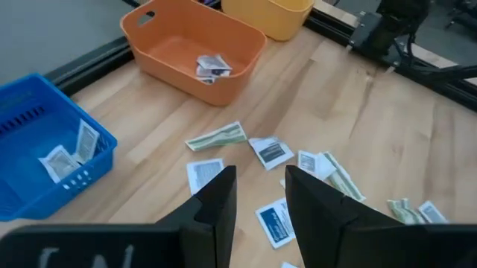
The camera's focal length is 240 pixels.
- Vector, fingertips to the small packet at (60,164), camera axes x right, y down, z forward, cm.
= (-22.4, 1.4, 17.5)
